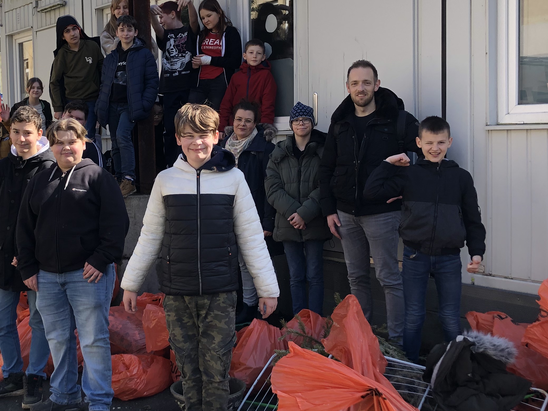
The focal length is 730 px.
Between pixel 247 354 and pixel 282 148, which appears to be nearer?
pixel 247 354

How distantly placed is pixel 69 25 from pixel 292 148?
3059 mm

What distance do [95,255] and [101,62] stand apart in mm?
3818

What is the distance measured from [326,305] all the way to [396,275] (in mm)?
1291

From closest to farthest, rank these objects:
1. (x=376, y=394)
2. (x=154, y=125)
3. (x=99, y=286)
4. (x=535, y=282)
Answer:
(x=376, y=394)
(x=99, y=286)
(x=535, y=282)
(x=154, y=125)

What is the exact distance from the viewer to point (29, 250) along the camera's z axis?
4.12 metres

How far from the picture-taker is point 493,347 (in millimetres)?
3912

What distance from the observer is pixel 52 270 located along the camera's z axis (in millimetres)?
4052

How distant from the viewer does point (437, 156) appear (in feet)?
15.0

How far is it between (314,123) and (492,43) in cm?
153

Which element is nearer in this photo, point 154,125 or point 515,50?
point 515,50

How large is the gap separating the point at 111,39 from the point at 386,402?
4996 millimetres

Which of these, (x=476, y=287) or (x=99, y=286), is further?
(x=476, y=287)

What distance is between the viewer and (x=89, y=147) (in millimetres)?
5218

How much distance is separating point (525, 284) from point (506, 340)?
112 centimetres

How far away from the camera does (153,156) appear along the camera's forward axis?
664 centimetres

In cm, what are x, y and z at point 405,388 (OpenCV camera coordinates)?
(72, 102, 423)

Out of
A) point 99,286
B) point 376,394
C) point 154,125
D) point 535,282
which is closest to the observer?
point 376,394

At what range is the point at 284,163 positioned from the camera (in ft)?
18.2

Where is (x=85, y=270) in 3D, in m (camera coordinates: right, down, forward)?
(-1.07, 0.37, 4.05)

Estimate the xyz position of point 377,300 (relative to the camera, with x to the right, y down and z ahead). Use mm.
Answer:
(779, 730, 5771)

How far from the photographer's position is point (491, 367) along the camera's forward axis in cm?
395

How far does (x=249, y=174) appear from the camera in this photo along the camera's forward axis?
18.6ft
